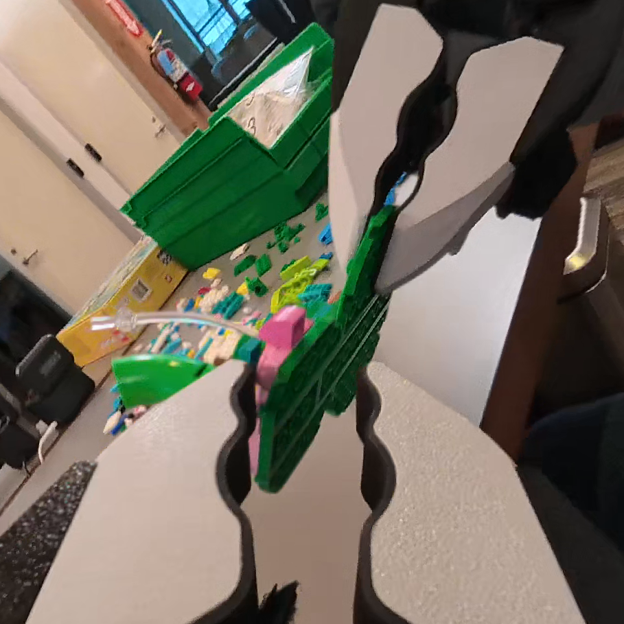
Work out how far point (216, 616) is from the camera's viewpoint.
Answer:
0.063 meters.
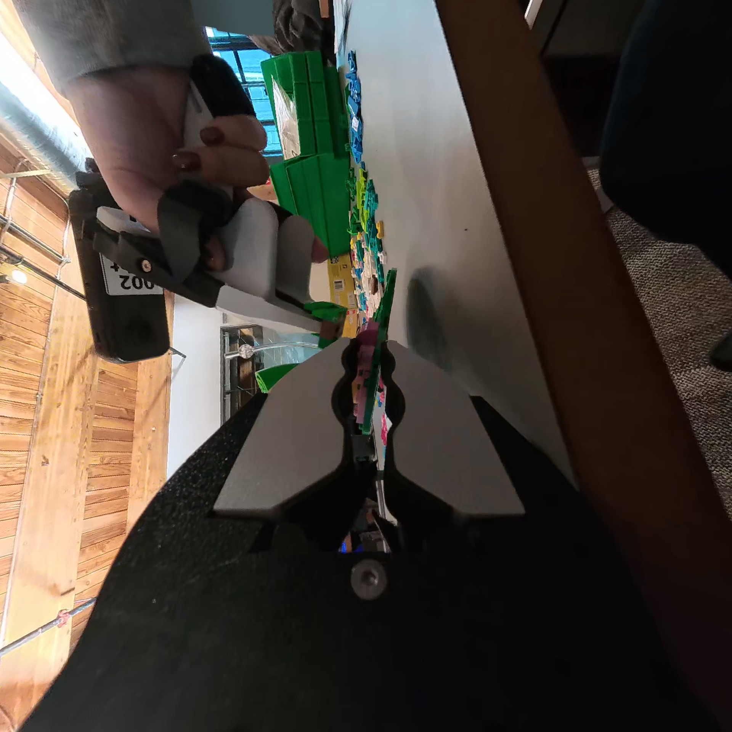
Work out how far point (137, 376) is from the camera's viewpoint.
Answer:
4.005 meters.
